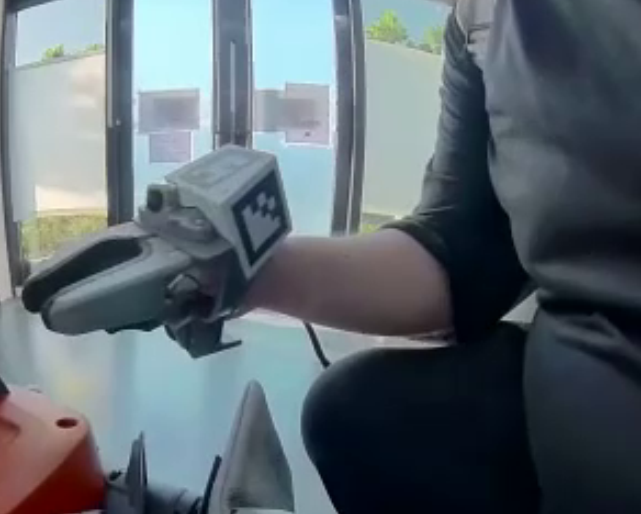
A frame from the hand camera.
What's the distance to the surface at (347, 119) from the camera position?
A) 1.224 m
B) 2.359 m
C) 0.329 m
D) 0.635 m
B
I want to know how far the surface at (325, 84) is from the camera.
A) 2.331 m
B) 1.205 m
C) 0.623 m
A
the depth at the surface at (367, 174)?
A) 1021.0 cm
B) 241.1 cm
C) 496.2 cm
B
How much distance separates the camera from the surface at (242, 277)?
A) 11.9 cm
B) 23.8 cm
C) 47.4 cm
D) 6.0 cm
B
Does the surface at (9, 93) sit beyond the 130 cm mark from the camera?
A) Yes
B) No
A
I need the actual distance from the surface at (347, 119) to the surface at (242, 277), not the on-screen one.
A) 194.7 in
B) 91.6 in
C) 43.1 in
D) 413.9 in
B
